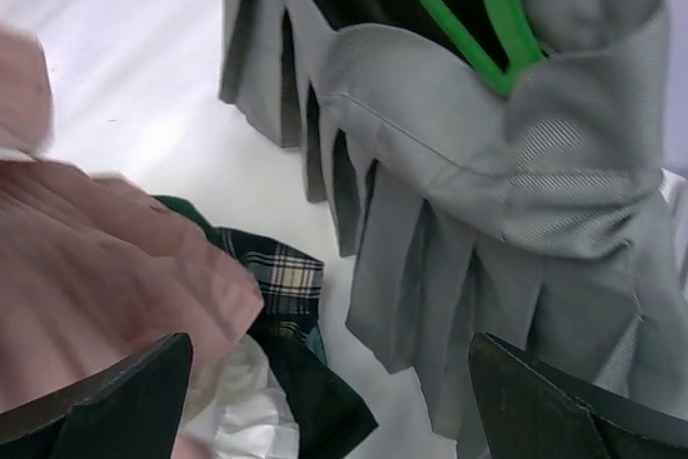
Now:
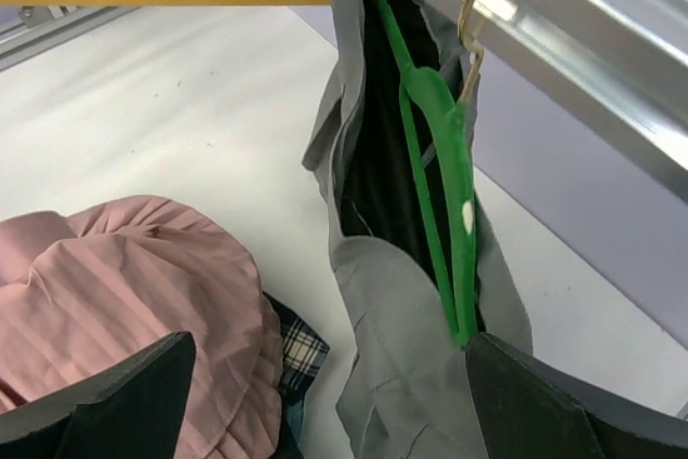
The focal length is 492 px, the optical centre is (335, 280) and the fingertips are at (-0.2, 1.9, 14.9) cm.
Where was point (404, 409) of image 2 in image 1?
[477, 182]
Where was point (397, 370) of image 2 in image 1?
[446, 159]
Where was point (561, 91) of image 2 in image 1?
out of view
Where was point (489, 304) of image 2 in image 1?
out of view
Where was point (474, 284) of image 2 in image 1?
out of view
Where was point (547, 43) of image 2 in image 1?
out of view
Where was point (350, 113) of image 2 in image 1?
out of view
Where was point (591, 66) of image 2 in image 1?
out of view
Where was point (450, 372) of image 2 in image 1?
[508, 128]
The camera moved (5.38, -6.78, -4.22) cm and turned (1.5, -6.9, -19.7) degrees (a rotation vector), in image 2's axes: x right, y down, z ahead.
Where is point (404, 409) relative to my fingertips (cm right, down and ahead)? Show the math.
Same point in image 1: (477, 182)
Lens distortion: small
Corrected for the turn = (477, 182) rotated by (-1.5, 6.9, 19.7) degrees = (566, 257)
Parallax in x = 566 − 404 = 162 px
Pixels from centre = 566 − 335 = 231 px
Depth = (focal length × move right − pixels from centre × move ahead) ÷ parallax = (492 × 5.38 − 231 × (-4.22)) ÷ 162 = (2646.96 − (-974.82)) ÷ 162 = 3621.78 ÷ 162 = 22.4 cm
Right of the camera = (x − centre x) × depth ÷ focal length = (404 − 335) × 22.4 ÷ 492 = 3.1 cm
Down from the camera = (y − centre y) × depth ÷ focal length = (409 − 280) × 22.4 ÷ 492 = 5.9 cm
From the fingertips = (right, down, depth) − fingertips = (3.1, 5.9, 22.4) − (-0.2, 1.9, 14.9) = (3.3, 4.0, 7.5) cm
Between the fingers? no
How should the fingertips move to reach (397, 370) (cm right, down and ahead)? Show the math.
Same point in image 1: (446, 159)
Lens distortion: small
Corrected for the turn = (446, 159) rotated by (-1.5, 6.9, 19.7) degrees = (542, 224)
Parallax in y = 224 − 370 = -146 px
Pixels from centre = 224 − 280 = -56 px
Depth = (focal length × move down − pixels from centre × move ahead) ÷ parallax = (492 × (-6.78) − (-56) × (-4.22)) ÷ (-146) = (-3335.76 − 236.32) ÷ (-146) = -3572.08 ÷ (-146) = 24.5 cm
Right of the camera = (x − centre x) × depth ÷ focal length = (397 − 335) × 24.5 ÷ 492 = 3.1 cm
Down from the camera = (y − centre y) × depth ÷ focal length = (370 − 280) × 24.5 ÷ 492 = 4.5 cm
From the fingertips = (right, down, depth) − fingertips = (3.1, 4.5, 24.5) − (-0.2, 1.9, 14.9) = (3.3, 2.6, 9.6) cm
Between the fingers? no
